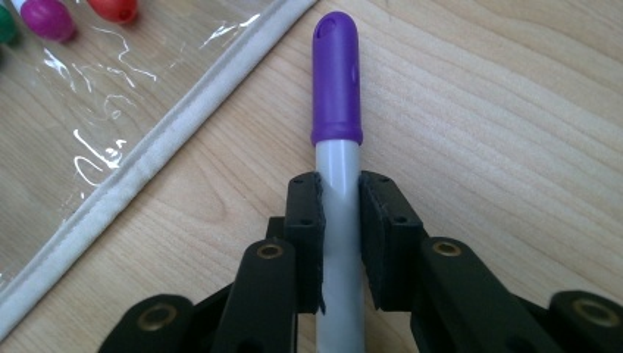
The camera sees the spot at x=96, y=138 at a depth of 12.1 cm.
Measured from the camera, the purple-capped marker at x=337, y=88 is 8.9 cm away.
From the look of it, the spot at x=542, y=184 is 11.1 cm from the camera.
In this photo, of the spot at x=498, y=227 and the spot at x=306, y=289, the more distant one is the spot at x=498, y=227.
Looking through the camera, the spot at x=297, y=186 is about 8.5 cm away.
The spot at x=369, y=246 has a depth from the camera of 8.0 cm.
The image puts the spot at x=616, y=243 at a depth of 10.7 cm.
